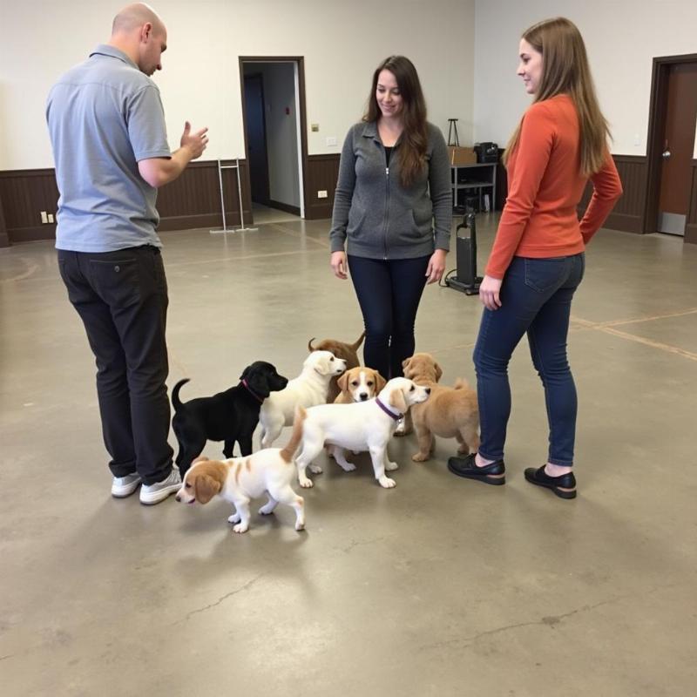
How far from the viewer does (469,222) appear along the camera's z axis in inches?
215

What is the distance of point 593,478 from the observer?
2.51 metres

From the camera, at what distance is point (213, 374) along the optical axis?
3.73 meters

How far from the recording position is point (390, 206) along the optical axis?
2695mm

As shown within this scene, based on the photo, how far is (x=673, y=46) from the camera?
729 centimetres

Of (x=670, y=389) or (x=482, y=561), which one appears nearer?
(x=482, y=561)

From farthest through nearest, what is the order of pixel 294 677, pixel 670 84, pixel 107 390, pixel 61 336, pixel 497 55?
pixel 497 55 > pixel 670 84 > pixel 61 336 > pixel 107 390 > pixel 294 677

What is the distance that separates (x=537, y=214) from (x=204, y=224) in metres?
8.08

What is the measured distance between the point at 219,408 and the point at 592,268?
193 inches

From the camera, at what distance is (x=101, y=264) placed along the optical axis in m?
2.12

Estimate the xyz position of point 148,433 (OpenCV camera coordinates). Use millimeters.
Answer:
(-706, 300, 2369)

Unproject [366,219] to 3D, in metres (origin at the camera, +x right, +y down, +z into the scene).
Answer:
(0.07, -0.53, 2.73)

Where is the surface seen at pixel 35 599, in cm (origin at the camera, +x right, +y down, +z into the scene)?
(-91, 73, 194)

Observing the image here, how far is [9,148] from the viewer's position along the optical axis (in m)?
8.31

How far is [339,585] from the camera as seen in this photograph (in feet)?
6.43

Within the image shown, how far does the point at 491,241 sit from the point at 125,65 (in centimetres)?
618

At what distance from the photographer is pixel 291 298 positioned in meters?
5.44

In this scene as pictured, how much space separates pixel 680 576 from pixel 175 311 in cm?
408

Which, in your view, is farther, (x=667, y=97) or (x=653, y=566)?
(x=667, y=97)

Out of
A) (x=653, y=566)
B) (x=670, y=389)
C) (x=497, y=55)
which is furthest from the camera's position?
(x=497, y=55)

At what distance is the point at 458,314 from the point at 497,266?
2.79m

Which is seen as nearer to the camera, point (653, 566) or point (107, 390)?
point (653, 566)

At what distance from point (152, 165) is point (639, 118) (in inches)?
292
